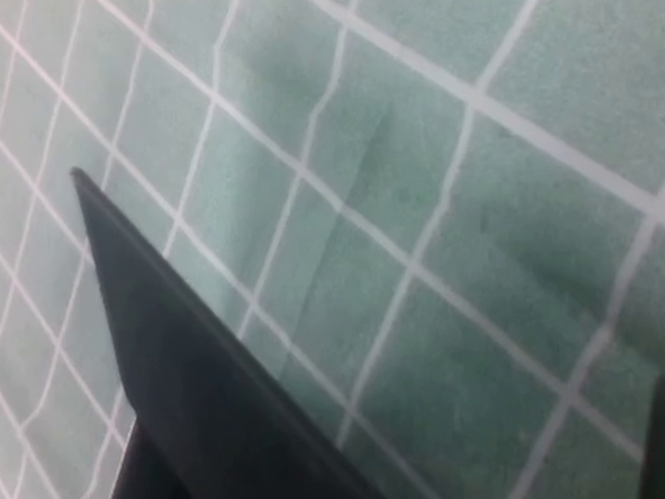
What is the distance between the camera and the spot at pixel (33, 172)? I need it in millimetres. About 379 millimetres.
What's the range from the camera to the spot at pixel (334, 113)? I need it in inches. It's roughly 9.6 inches from the lens.
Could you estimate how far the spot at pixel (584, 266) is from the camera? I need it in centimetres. 18.9 centimetres, roughly.
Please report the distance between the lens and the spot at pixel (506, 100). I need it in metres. 0.202 metres, roughly.
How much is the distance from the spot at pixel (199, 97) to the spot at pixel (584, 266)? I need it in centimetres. About 14.5 centimetres apart.
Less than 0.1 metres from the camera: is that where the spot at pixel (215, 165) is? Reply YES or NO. NO
